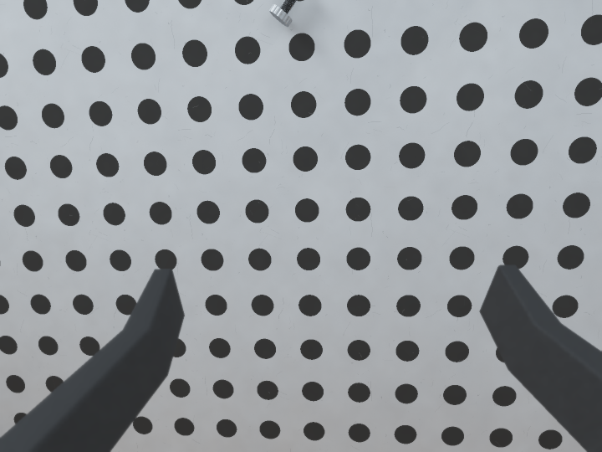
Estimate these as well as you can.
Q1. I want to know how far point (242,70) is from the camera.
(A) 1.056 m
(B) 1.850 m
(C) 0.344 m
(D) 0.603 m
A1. (C) 0.344 m

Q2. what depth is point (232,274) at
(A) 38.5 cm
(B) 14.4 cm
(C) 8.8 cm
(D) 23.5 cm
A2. (A) 38.5 cm

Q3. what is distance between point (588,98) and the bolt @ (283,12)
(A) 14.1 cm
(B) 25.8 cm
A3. (B) 25.8 cm

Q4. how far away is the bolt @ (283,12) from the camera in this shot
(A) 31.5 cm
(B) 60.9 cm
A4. (A) 31.5 cm

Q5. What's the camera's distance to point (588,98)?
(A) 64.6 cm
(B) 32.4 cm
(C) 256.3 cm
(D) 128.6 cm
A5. (B) 32.4 cm

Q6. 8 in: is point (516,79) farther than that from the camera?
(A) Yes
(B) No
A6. (A) Yes

